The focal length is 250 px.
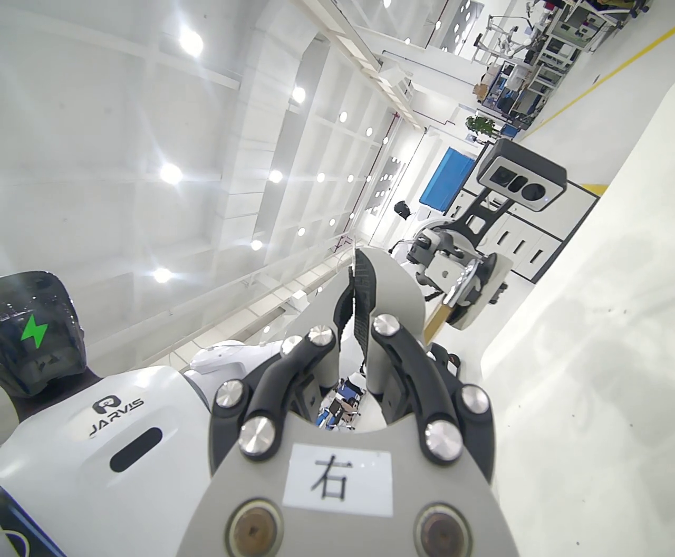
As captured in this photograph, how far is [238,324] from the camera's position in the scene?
16.791 feet

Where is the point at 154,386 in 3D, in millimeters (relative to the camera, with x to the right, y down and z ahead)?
(-310, 204, 403)

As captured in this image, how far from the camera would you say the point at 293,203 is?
198.28 inches

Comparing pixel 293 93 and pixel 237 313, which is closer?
pixel 293 93

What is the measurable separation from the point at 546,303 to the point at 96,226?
371.4 cm

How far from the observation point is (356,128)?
5.564 metres

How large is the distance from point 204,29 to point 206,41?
109mm

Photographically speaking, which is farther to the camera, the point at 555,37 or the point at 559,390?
the point at 555,37

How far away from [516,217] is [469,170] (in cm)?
47.5

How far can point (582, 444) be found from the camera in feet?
0.726

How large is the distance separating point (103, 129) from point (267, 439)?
341.9cm

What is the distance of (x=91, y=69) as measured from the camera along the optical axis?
6.356 feet

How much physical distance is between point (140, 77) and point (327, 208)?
4219 mm

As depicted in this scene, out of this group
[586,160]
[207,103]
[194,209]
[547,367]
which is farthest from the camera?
[194,209]

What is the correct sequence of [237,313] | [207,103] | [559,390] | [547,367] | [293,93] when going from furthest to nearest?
[237,313]
[293,93]
[207,103]
[547,367]
[559,390]

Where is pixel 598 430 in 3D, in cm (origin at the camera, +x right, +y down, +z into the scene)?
(24.5, 15.6, 21.2)

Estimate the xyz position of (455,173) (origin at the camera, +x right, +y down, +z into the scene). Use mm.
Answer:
(908, -716, 1929)

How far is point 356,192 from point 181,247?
14.439 ft

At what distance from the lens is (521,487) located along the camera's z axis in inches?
10.18

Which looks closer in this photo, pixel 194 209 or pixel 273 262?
pixel 194 209

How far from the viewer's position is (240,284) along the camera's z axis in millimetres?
4926

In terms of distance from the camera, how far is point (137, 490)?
0.289 m

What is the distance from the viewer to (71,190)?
2.246 m
